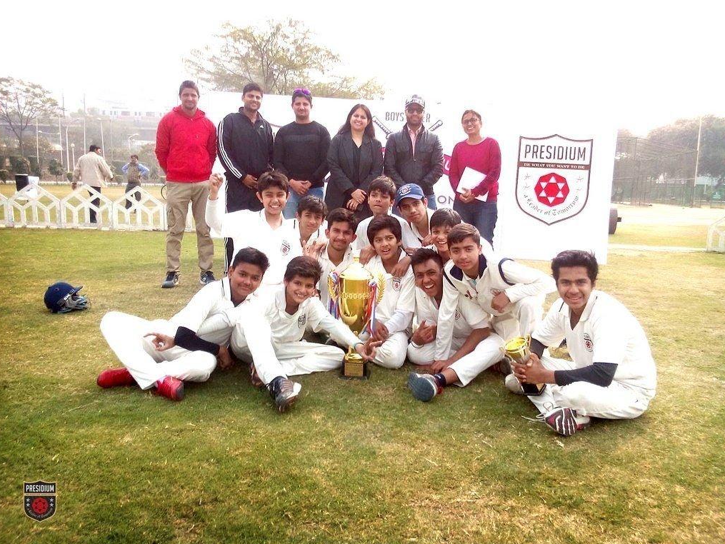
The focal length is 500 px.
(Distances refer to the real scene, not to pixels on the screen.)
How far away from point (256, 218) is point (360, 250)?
962 mm

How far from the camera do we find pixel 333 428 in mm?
2557

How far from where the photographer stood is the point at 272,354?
9.65 ft

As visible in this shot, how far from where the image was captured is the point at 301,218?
4.32 meters

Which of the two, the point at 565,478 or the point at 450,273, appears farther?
the point at 450,273

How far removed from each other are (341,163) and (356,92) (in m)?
25.4

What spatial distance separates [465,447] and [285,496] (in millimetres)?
903

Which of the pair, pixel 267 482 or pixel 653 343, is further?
pixel 653 343

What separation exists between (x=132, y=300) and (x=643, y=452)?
4476mm

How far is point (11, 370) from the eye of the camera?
3.12 meters

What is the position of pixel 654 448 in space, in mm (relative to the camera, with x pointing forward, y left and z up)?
(2411, -1394, -844)

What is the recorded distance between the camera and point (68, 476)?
79.4 inches

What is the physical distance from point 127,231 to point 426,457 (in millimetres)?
9811

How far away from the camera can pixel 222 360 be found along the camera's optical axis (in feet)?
10.7

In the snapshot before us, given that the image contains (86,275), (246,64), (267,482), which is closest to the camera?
(267,482)

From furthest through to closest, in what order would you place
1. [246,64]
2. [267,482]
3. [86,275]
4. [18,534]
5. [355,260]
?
[246,64] → [86,275] → [355,260] → [267,482] → [18,534]

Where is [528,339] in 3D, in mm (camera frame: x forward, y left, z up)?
(2766, -912, -370)

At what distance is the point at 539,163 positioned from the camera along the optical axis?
8.31 metres

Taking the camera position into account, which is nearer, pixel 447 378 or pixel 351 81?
pixel 447 378

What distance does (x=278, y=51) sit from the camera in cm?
2730

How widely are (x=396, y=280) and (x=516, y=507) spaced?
2.08 m

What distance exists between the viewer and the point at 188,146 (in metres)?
5.64

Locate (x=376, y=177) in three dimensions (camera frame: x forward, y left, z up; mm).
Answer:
(5140, -145, 965)
